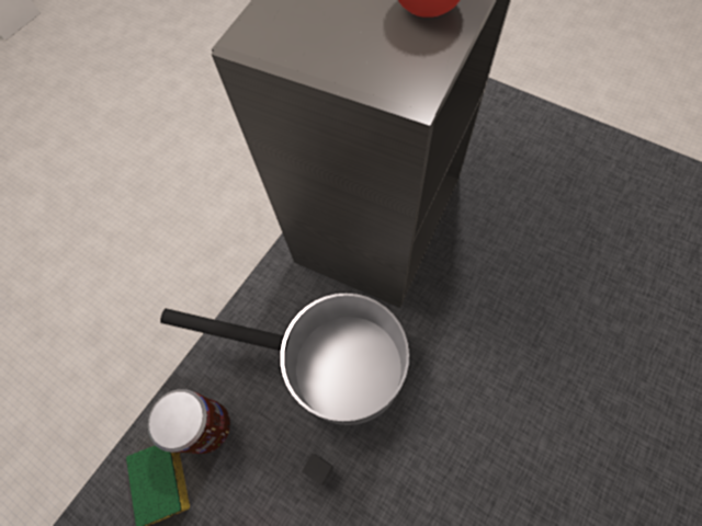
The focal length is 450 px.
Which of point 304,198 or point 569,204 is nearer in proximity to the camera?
point 304,198

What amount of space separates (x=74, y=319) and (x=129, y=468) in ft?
3.289

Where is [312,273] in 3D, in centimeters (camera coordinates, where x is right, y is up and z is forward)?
(-6.5, -1.7, 74.6)

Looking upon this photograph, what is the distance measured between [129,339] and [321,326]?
938mm

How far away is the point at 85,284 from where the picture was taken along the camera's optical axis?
146.3 centimetres

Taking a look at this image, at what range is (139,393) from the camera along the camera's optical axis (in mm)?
1306

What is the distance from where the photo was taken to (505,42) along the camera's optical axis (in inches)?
71.84

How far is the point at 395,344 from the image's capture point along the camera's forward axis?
68.1 centimetres

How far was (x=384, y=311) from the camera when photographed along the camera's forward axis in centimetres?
62.3

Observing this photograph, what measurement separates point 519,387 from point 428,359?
0.447 feet

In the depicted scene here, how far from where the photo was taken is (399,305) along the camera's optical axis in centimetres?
70.2

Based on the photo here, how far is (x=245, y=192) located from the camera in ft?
5.190

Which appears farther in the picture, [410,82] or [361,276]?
[361,276]

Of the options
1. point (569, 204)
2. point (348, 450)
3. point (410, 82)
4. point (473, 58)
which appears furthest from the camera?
point (569, 204)

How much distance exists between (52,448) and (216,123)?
1.206 m

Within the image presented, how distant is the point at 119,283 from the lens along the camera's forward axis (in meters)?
1.458

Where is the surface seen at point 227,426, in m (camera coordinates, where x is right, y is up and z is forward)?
(-0.176, -0.233, 0.634)

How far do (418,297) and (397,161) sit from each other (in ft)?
1.212

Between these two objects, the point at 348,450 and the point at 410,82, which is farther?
the point at 348,450

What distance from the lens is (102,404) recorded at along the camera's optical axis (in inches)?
51.10

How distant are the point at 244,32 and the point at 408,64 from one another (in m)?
0.145

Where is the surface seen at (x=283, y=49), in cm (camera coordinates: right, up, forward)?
(-5.6, 17.8, 37.1)

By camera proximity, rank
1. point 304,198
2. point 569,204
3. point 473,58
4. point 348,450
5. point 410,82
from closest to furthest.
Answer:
point 410,82 < point 304,198 < point 473,58 < point 348,450 < point 569,204
